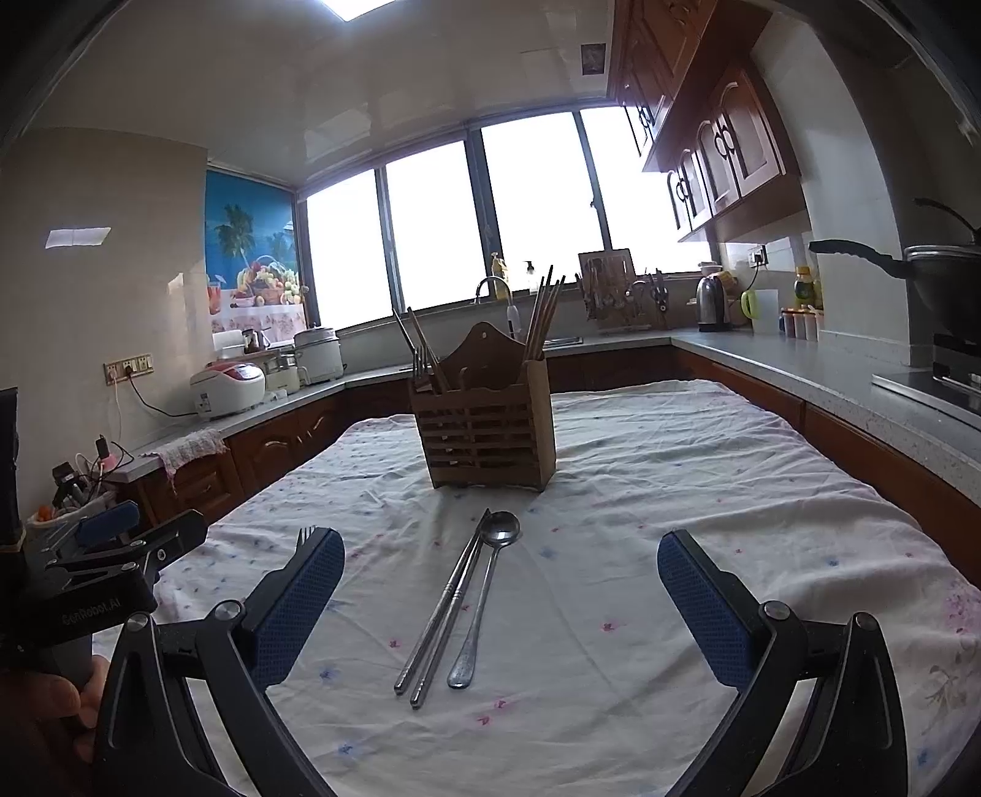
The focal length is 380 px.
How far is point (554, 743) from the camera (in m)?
0.126
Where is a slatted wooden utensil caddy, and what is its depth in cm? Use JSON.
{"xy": [488, 430], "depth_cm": 40.8}
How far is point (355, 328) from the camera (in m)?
2.292
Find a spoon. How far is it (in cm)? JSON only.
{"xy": [502, 530], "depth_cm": 31.6}
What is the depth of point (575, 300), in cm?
190.9
